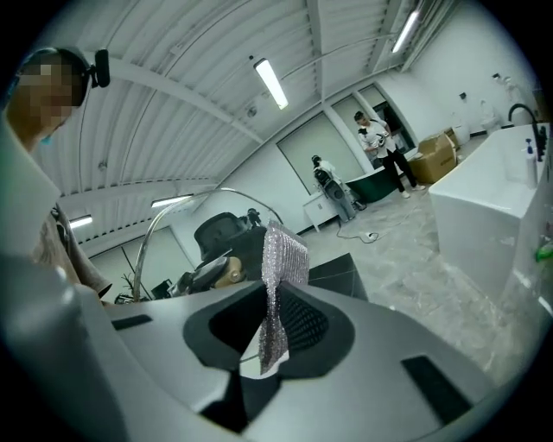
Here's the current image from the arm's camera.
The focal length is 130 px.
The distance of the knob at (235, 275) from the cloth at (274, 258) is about 0.16 m.
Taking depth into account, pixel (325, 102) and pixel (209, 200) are 4.73 m apart.
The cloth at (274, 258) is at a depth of 0.10 m.
